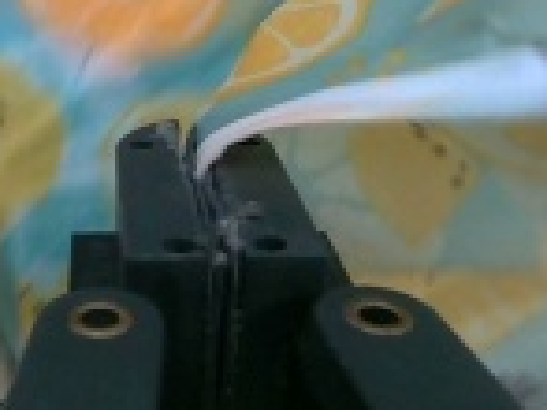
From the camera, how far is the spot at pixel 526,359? About 14.3 cm.
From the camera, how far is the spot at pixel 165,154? About 10.6 cm.
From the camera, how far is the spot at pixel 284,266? About 8.1 cm.
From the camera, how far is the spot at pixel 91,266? About 8.9 cm.
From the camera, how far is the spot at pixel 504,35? About 12.4 cm.
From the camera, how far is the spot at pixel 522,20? About 12.6 cm.
